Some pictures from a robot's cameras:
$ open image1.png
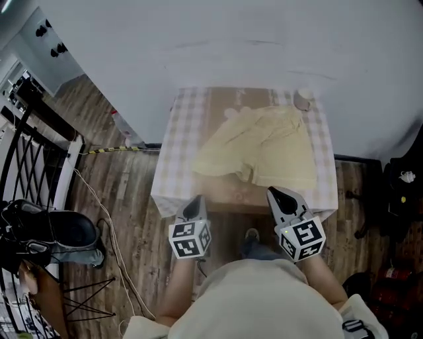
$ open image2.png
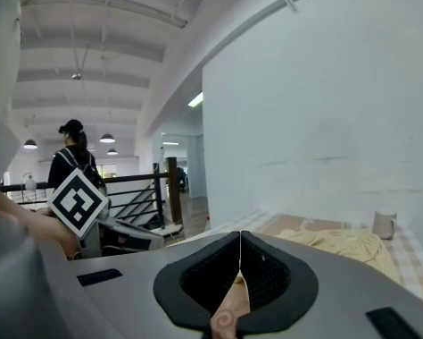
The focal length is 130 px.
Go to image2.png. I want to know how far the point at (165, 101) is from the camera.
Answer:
2.13 metres
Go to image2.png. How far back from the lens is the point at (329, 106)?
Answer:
0.41 metres
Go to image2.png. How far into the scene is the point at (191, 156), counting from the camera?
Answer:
4.87 metres
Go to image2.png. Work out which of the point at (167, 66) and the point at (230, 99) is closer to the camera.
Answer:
the point at (230, 99)
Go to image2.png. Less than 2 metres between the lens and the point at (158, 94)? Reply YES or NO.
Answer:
NO
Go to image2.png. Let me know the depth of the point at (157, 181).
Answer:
2.19 metres
